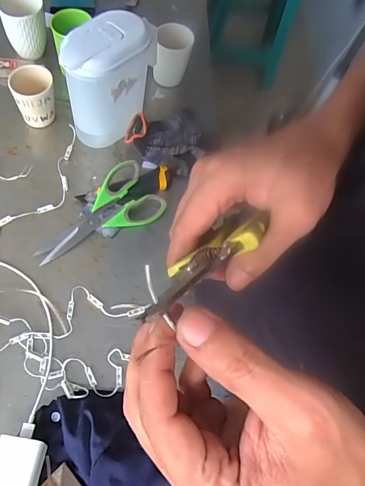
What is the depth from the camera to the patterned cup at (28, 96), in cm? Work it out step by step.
Edges: (33, 64), (33, 128)
True size across the line of sight ~ 11.4 cm
Size in the image = 128 - 64 = 64 px
Focal length ~ 380 px
Distance = focal length * true size / size in the image = 380 * 11.4 / 64 = 67.7 cm
